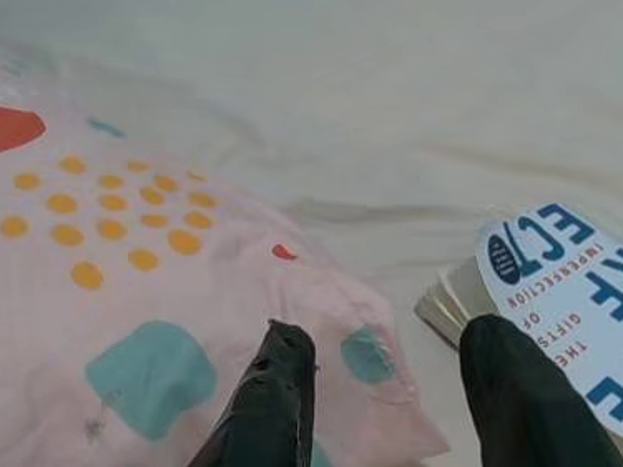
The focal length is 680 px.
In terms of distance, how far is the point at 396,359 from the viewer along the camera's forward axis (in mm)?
342

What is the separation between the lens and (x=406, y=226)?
1.717 feet

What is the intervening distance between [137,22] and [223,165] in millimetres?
309

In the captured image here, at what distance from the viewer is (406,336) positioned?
0.452m

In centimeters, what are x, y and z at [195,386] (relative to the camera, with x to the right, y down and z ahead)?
(-5.2, 6.8, 30.0)

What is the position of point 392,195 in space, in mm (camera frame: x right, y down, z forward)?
(65, -29, 552)

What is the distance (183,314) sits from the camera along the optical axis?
0.311 metres

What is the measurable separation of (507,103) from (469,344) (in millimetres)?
567

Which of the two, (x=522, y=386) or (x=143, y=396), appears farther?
(x=143, y=396)

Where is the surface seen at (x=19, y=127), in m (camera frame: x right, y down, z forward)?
(-0.169, -0.061, 0.402)

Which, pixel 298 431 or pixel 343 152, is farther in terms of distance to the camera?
pixel 343 152

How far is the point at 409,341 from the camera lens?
0.450 metres

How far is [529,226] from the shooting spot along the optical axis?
48.2 centimetres

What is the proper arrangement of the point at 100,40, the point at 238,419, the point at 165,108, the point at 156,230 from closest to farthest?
the point at 238,419, the point at 156,230, the point at 165,108, the point at 100,40

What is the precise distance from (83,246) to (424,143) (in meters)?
0.350

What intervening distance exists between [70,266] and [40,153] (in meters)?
0.093

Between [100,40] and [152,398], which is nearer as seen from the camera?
[152,398]

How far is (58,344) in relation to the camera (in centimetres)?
29.7

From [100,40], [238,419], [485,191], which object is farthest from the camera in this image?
[100,40]

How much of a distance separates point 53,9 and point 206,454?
87.9 centimetres

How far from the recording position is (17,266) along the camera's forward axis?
316 mm

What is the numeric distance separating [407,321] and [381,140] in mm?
202

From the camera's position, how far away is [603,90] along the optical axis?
632 mm
